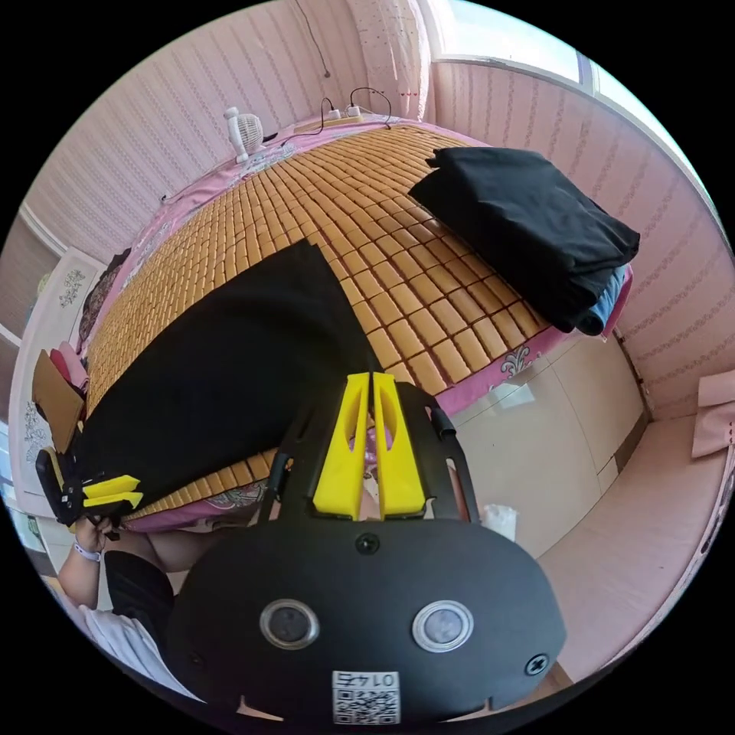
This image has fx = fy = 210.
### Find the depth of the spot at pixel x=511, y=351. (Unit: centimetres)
Roughly 18.0 centimetres from the viewpoint.

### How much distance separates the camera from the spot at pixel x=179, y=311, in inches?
Looks like 11.2 inches.

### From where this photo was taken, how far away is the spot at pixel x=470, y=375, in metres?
That's 0.183 metres.

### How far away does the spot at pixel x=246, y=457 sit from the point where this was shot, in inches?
7.4 inches.

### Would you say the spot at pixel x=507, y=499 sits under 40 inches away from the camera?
yes

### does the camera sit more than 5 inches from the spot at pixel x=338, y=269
yes

